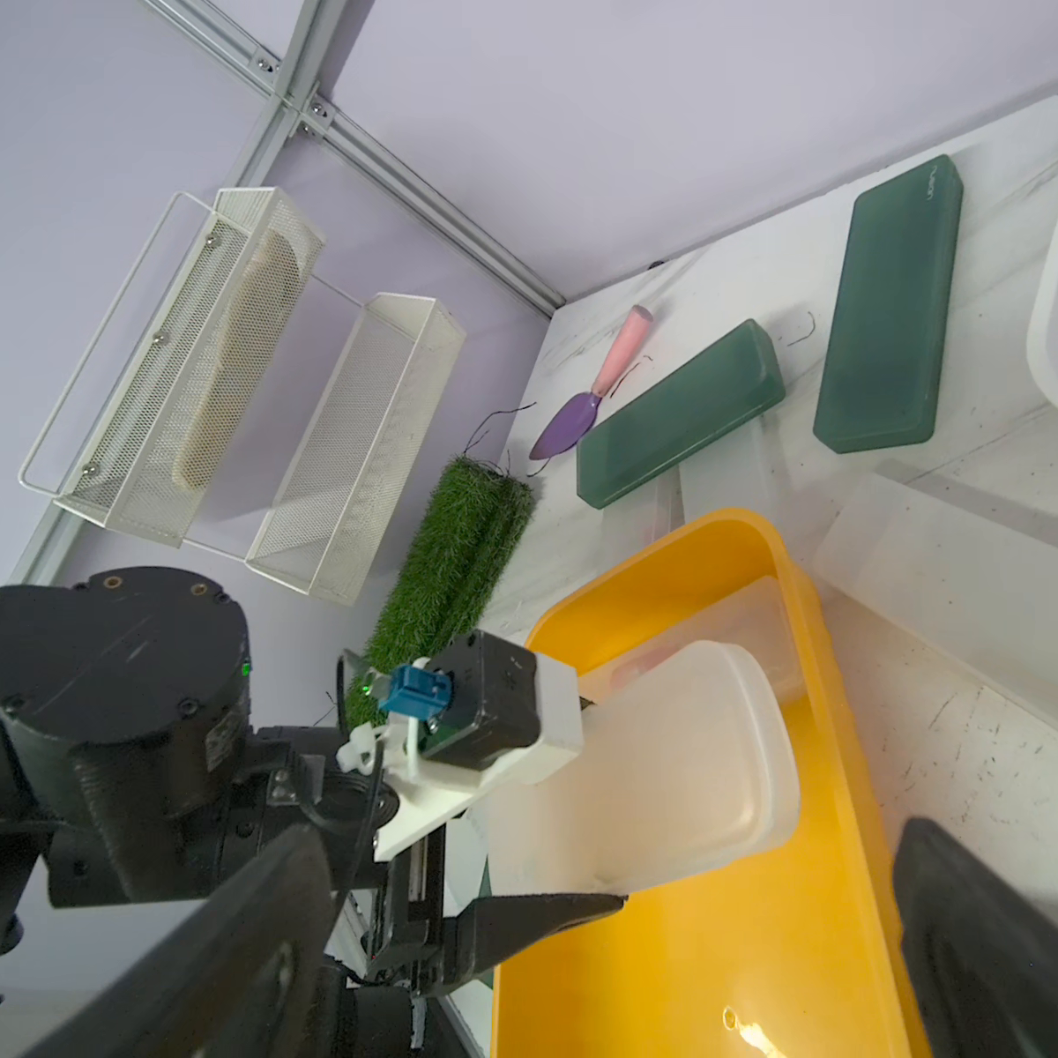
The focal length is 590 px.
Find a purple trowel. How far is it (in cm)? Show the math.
Position in the image: (579, 409)
Edge pixels: (545, 459), (651, 314)
Size in pixels = √((651 - 545)² + (459 - 314)²) = 180 px
Actual size ≈ 19.7 cm
Depth = focal length · actual size / size in pixels = 590 · 19.7 / 180 = 64.6 cm
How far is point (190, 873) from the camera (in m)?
0.20
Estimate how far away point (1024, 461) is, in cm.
31.9
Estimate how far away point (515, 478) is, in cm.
76.3
